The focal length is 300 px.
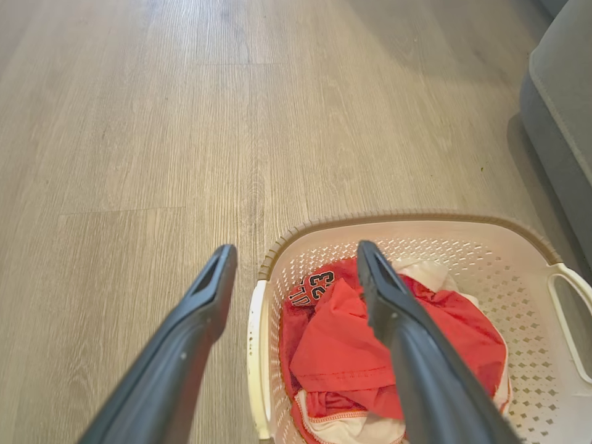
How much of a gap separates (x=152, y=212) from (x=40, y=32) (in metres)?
0.56

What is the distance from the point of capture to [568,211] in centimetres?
41.3

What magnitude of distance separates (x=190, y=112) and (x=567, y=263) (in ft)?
2.21

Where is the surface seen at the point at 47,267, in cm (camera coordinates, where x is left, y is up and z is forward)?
(35.1, -6.4, 42.7)

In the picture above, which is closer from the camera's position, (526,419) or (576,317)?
(526,419)

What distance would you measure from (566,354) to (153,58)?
80.3cm

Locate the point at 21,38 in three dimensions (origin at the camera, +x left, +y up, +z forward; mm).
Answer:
(603, 402, 630)

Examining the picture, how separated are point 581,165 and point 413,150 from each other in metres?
0.23

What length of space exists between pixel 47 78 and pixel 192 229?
0.47m

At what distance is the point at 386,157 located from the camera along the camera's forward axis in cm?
51.7

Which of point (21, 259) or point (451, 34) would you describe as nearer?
point (21, 259)

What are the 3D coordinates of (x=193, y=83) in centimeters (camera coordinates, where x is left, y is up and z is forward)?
(19.9, 27.1, 58.1)

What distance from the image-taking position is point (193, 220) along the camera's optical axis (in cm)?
46.0

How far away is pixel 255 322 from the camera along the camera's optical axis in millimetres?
245

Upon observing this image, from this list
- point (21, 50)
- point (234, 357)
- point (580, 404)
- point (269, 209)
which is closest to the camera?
point (580, 404)

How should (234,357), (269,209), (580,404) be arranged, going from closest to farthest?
(580,404), (234,357), (269,209)

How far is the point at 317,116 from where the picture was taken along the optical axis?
1.815ft

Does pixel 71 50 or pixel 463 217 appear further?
pixel 71 50

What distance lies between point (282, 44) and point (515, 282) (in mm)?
615

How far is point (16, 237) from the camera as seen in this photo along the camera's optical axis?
0.45 metres

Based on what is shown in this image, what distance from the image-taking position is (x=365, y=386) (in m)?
0.30

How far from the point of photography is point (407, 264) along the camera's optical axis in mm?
369

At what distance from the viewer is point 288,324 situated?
0.36 metres
